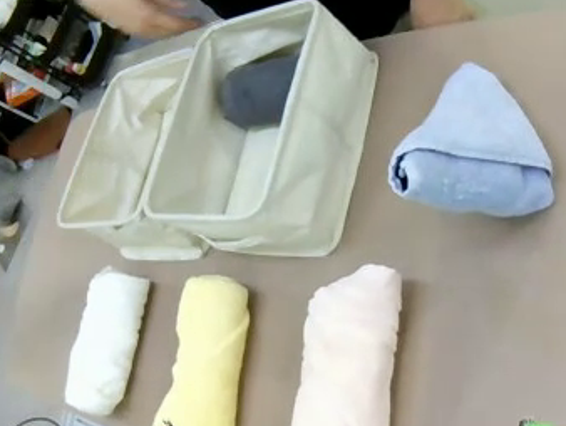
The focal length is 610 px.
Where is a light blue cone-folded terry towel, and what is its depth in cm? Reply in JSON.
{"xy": [476, 158], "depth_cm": 50.7}
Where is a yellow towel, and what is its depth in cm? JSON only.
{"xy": [200, 401], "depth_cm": 68.2}
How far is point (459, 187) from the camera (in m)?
0.497
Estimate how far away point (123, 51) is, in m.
3.060
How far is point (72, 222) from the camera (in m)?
0.838
